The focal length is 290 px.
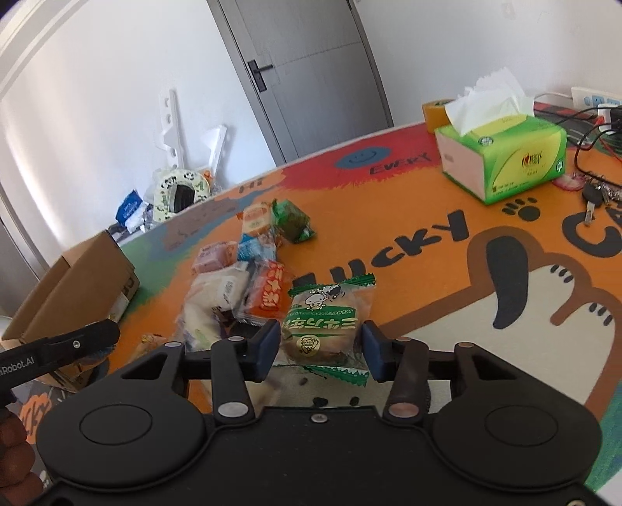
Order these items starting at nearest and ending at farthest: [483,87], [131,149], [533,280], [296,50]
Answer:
[533,280] → [483,87] → [296,50] → [131,149]

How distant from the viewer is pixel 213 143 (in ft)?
5.488

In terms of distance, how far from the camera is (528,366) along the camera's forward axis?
0.405 ft

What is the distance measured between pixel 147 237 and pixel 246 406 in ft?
1.981

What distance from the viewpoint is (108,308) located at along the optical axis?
287 millimetres

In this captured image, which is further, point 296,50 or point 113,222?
point 113,222

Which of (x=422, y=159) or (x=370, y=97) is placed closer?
(x=422, y=159)

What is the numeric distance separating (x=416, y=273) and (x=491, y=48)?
2.811 feet

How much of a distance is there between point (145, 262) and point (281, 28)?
5.632ft

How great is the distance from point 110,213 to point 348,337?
2.453m

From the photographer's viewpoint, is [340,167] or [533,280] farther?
[340,167]

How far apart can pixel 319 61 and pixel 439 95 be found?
0.894 metres

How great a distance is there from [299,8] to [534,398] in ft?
6.688

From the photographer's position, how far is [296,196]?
41.1cm

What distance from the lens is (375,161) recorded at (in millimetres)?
421

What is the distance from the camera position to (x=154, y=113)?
154.2 cm

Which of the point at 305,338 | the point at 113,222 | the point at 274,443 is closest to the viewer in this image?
the point at 274,443

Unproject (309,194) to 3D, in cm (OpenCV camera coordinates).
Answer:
(-1.5, -8.8, 39.9)

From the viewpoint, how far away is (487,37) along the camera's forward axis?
56.7cm

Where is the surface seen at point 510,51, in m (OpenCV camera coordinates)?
(0.526, -0.569, 0.517)

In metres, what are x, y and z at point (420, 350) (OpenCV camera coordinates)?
(0.032, 0.030, 0.087)

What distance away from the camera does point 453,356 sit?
0.280 ft

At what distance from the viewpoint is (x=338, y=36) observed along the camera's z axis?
145.7 centimetres
